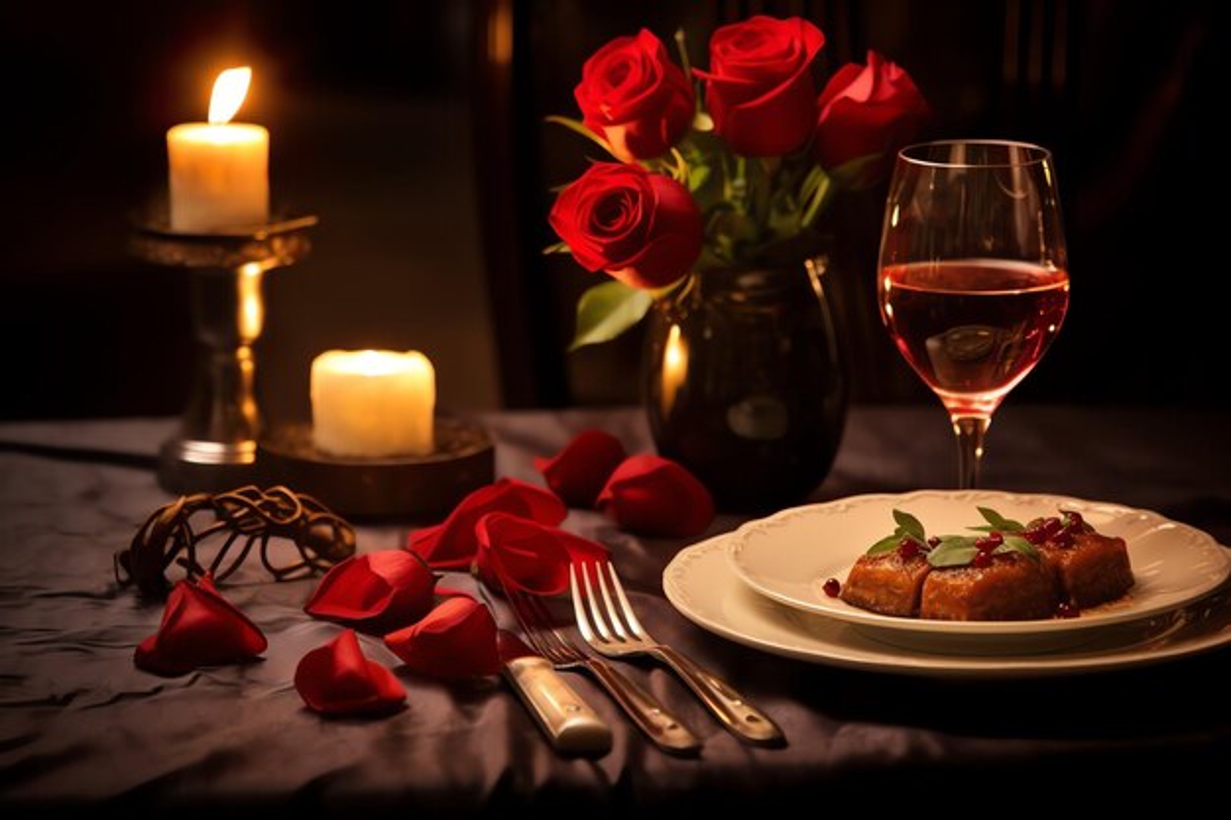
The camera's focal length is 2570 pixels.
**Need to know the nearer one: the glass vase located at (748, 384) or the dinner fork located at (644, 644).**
dinner fork

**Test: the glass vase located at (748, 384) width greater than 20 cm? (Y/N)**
N.

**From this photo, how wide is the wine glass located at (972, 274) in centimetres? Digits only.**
9

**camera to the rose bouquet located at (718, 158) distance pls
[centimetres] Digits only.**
134

